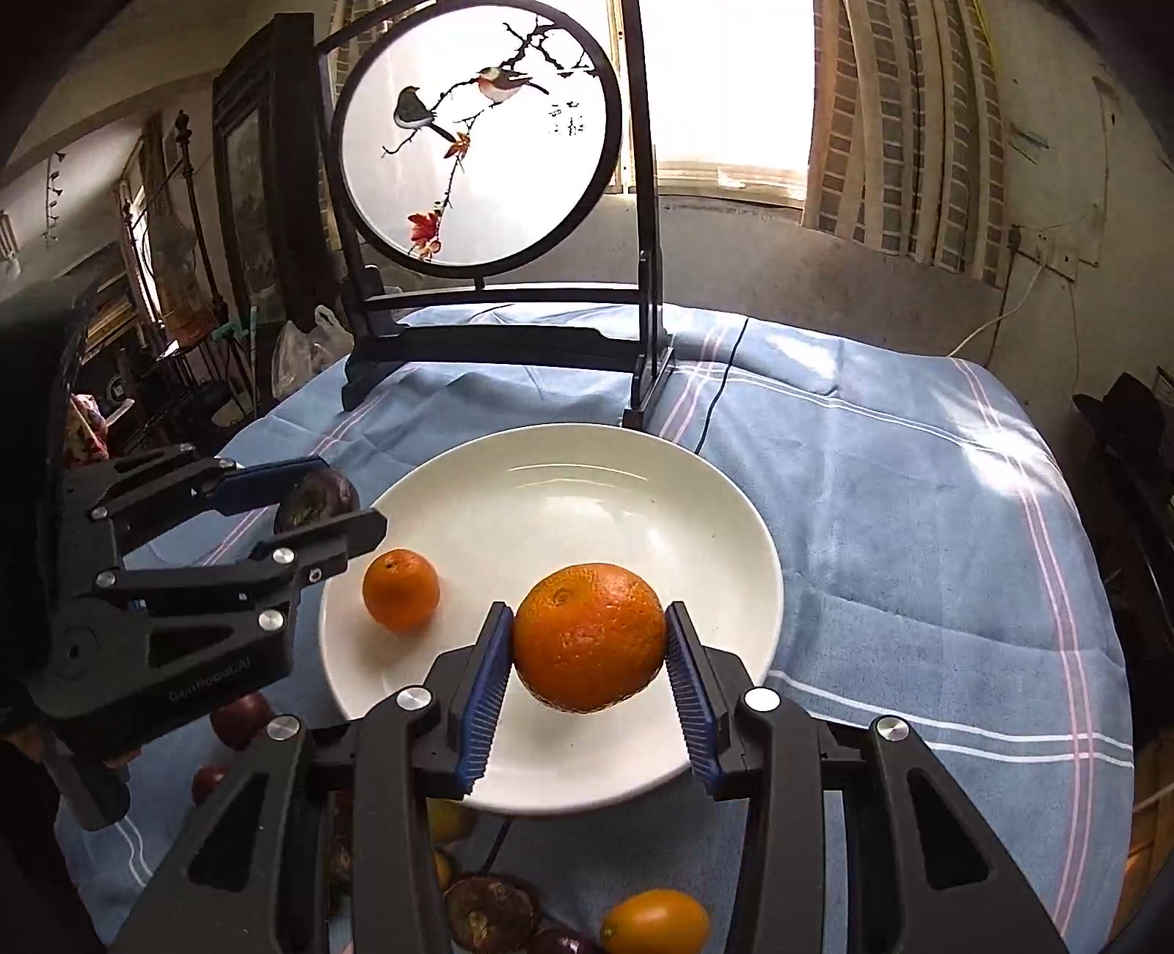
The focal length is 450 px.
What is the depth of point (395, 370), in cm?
52.5
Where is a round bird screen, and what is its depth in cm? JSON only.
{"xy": [481, 133], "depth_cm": 29.1}
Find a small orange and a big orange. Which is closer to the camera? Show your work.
Small orange: pixel (402, 589), depth ~ 22.1 cm
Big orange: pixel (591, 637), depth ~ 10.3 cm
Depths: 10.3 < 22.1
Closer to the camera: big orange
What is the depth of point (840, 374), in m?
0.433
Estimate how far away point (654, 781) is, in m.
0.148
